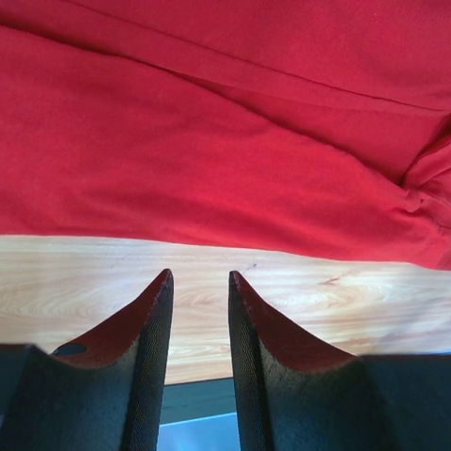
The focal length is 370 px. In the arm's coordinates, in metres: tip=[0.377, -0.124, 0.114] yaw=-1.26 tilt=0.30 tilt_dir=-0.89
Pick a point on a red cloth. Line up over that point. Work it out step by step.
Red cloth: at (320, 129)
Where the gripper would land: (155, 153)
Gap right in the image ~ 0.109 m
Gap up in the image ~ 0.001 m
Image right, in the arm's axes = (cos(yaw), sin(yaw)) = (cos(-1.26), sin(-1.26)) = (0.306, -0.952)
Image up, in the arm's axes = (-sin(yaw), cos(yaw)) = (0.952, 0.306)
Move = gap right * image right + gap up * image up = 0.109 * (0.306, -0.952) + 0.001 * (0.952, 0.306) = (0.034, -0.103) m
New position = tip + move = (0.377, -0.124) + (0.034, -0.103) = (0.411, -0.227) m
Distance to move = sqrt(0.034**2 + (-0.103)**2) = 0.108 m
Already lined up (within 0.02 m)? 0.108 >= 0.02, so no
